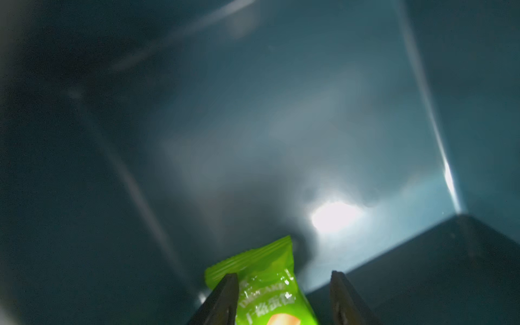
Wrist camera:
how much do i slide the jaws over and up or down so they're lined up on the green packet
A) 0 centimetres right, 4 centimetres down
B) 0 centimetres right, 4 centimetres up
A) 0 centimetres right, 4 centimetres down
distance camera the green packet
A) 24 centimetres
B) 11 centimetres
B) 11 centimetres
